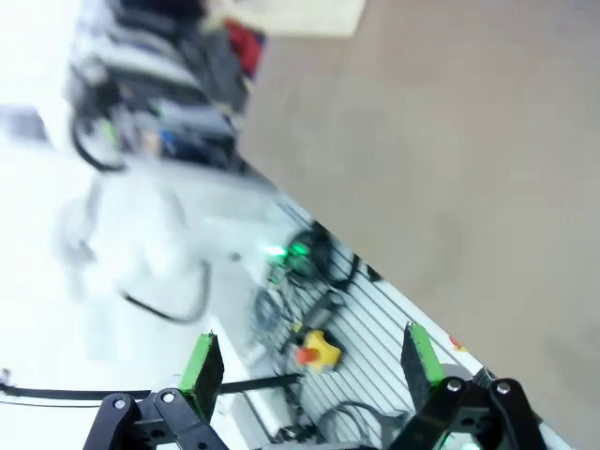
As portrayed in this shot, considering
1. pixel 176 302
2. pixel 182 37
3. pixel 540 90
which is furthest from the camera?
pixel 176 302

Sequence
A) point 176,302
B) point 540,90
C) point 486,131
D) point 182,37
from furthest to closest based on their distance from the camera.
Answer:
point 176,302, point 182,37, point 486,131, point 540,90

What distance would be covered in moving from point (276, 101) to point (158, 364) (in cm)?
154.2

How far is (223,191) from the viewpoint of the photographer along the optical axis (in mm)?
1546

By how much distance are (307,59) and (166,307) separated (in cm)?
130.7

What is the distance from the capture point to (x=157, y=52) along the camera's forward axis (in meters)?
1.220

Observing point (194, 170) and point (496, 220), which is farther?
point (194, 170)

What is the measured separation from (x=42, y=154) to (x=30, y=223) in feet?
0.967

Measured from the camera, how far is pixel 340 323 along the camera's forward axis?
76.2 cm

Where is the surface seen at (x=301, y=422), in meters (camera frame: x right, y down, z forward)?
(0.003, 0.486, 0.795)

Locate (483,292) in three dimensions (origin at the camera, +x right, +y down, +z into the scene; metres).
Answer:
(0.219, 0.073, 0.372)

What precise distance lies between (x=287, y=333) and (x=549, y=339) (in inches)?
25.10

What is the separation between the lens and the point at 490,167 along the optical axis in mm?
372

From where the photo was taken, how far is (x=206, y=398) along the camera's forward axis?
11.0cm

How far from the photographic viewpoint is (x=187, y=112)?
4.571 feet

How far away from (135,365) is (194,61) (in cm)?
152.4

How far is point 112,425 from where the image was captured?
7.9 centimetres

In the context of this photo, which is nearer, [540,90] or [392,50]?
[540,90]

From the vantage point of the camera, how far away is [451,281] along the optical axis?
1.343 ft

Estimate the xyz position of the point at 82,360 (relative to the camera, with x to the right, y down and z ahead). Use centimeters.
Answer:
(-111.9, 66.0, 145.0)

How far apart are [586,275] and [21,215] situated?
1674 mm

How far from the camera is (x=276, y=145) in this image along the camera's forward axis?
76.7cm

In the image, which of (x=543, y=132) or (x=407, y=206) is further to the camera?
(x=407, y=206)
